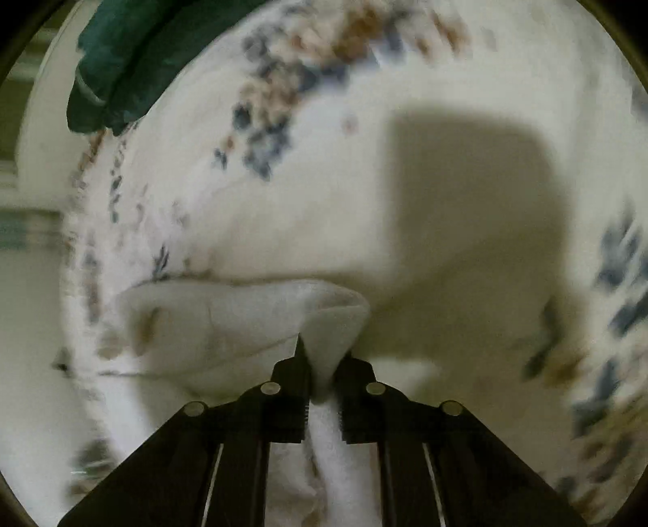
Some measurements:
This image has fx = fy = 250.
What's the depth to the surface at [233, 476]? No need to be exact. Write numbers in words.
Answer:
two inches
